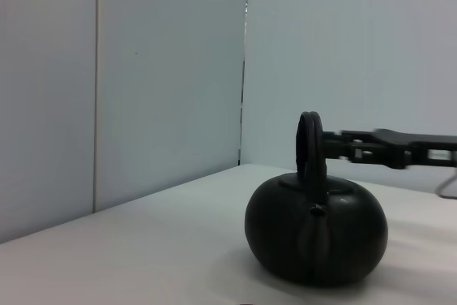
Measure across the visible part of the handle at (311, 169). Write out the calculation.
True span ≈ 8.0 cm
Opposite edges: (307, 112), (314, 202)
Span in the image = √((314 − 307)² + (202 − 112)²) = 90 px
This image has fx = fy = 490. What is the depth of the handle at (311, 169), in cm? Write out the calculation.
Distance from the camera = focal length × true span ÷ span in the image = 490 × 8.0 ÷ 90 = 43.6 cm
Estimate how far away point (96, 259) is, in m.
0.490
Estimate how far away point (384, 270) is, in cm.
48.2
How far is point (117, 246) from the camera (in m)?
0.526
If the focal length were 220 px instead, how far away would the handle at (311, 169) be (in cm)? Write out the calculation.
Distance from the camera = focal length × true span ÷ span in the image = 220 × 8.0 ÷ 90 = 19.6 cm
